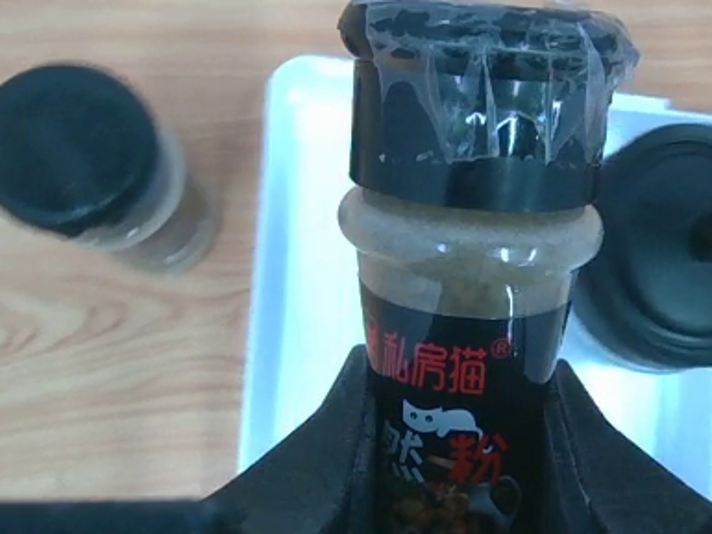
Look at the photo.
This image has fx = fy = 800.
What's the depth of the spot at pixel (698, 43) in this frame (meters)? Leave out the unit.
0.312

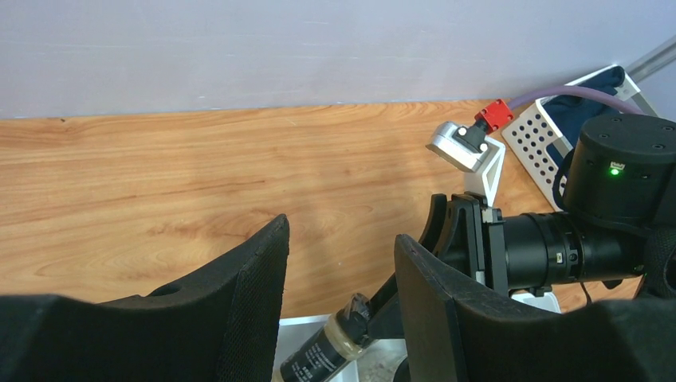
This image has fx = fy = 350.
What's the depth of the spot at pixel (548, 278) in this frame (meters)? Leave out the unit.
0.248

